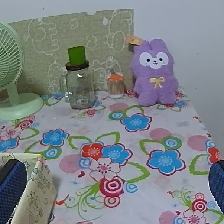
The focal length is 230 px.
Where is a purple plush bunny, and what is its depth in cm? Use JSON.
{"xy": [155, 73], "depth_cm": 67.8}
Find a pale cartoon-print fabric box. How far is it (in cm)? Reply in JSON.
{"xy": [30, 209], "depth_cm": 27.3}
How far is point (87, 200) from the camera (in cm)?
37.8
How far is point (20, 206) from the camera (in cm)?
25.5
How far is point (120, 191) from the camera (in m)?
0.395
